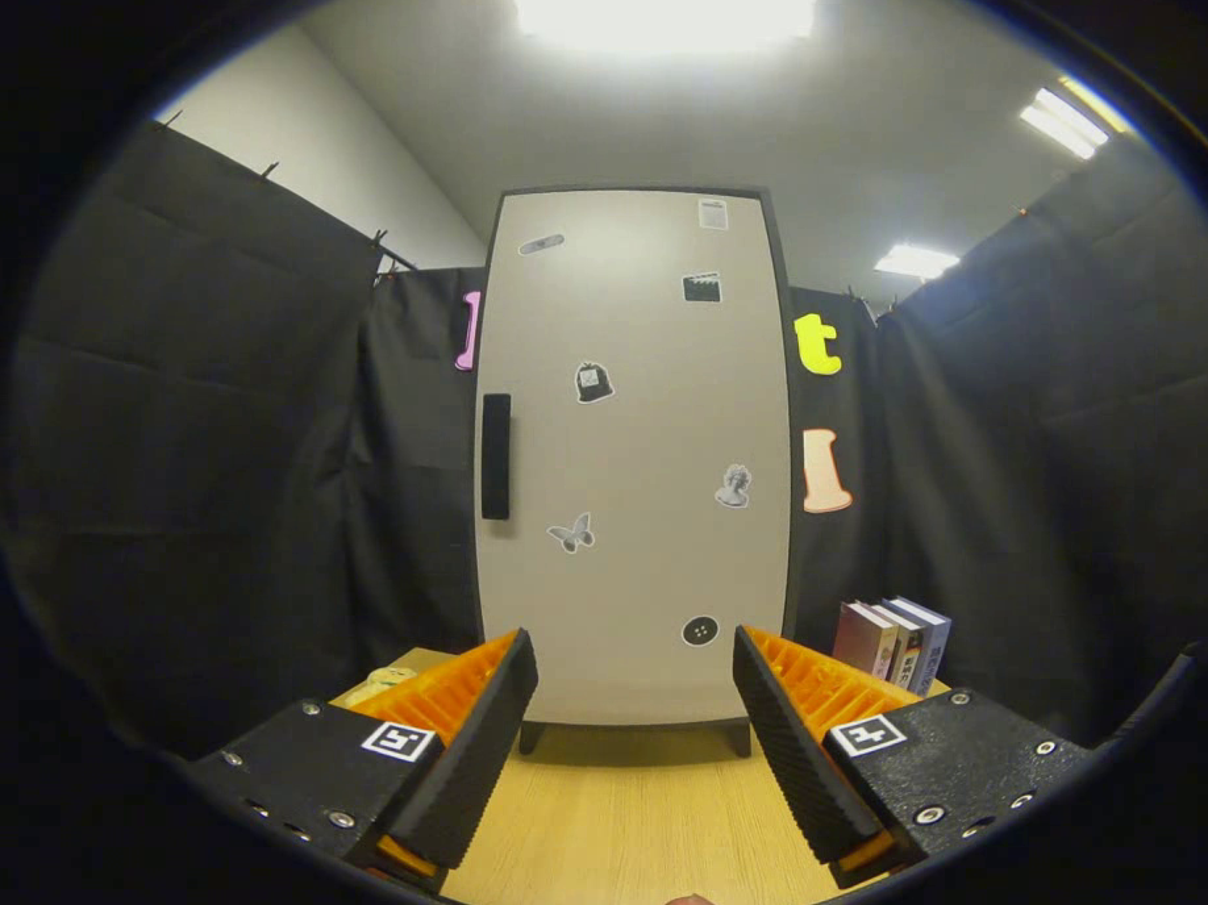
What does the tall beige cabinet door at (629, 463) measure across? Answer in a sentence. It's about 0.349 m across.
